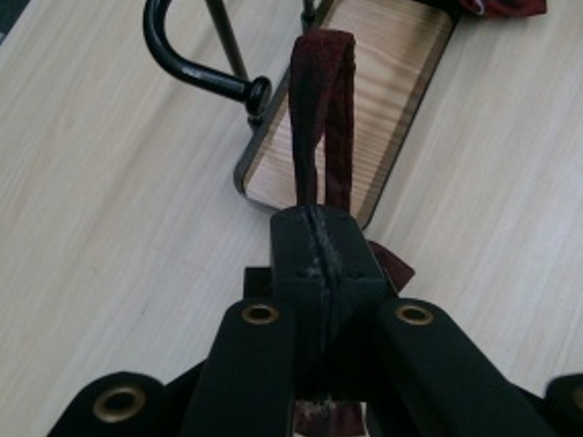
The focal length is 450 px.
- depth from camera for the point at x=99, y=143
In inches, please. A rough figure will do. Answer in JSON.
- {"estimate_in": 14}
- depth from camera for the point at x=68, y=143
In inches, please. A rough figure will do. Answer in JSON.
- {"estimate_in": 14}
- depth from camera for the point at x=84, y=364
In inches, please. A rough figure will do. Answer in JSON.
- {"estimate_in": 12}
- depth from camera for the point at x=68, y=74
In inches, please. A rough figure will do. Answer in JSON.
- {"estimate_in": 15}
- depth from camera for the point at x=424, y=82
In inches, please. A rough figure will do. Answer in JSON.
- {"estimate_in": 13}
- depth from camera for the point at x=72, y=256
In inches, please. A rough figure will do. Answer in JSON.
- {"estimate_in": 13}
